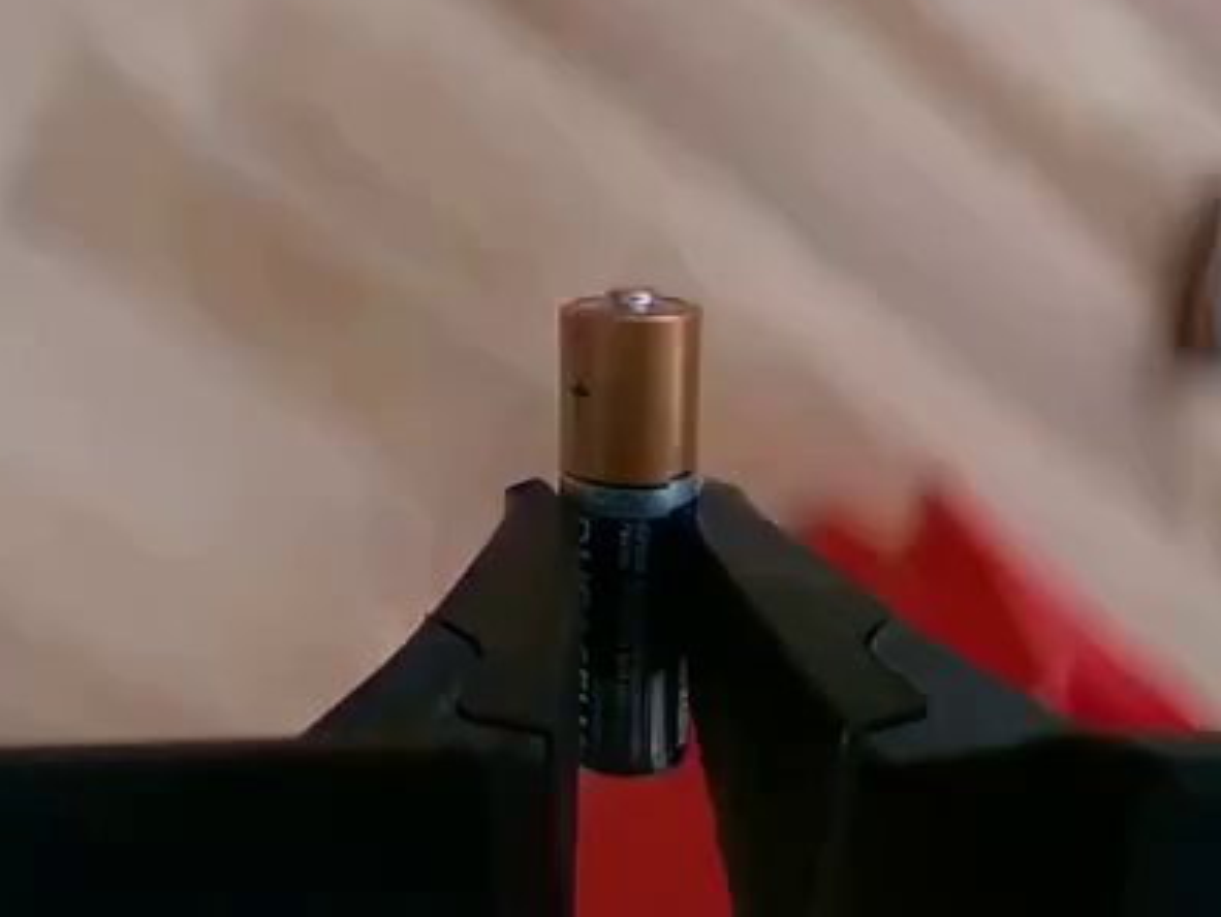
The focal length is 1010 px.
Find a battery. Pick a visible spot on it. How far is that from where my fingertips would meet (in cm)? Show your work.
Where the fingertips would meet: at (653, 539), depth ≈ 10.9 cm
Battery: at (630, 329), depth ≈ 8.8 cm
Ahead = object depth - fingertip depth = 8.8 - 10.9 = -2.1 cm
Right of the fingertips ≈ -0.4 cm
Down from the fingertips ≈ -2.2 cm
Straight-line distance = √(ahead² + right² + down²) = √((-2.1)² + (-0.4)² + (-2.2)²) = 3.1 cm
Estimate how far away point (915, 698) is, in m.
0.063
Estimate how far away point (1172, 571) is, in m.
0.261
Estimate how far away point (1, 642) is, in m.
0.222
